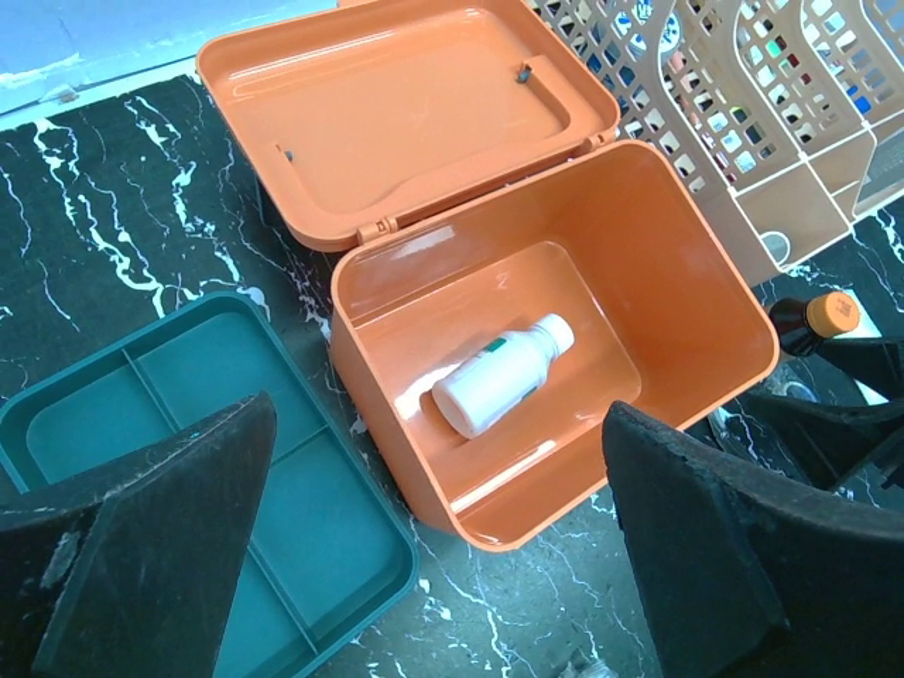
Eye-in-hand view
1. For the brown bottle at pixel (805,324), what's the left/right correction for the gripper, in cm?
25.0 cm to the right
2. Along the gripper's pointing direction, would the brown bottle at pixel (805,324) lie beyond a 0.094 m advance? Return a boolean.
true
